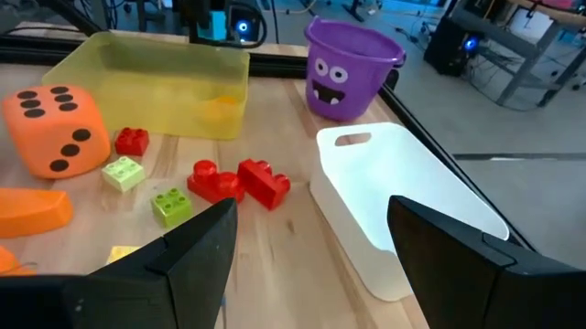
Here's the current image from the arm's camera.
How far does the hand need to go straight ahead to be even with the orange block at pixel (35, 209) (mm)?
Approx. 143 mm.

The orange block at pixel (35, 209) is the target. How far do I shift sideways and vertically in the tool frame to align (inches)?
The gripper should go 9.8 in left and 3.2 in down.

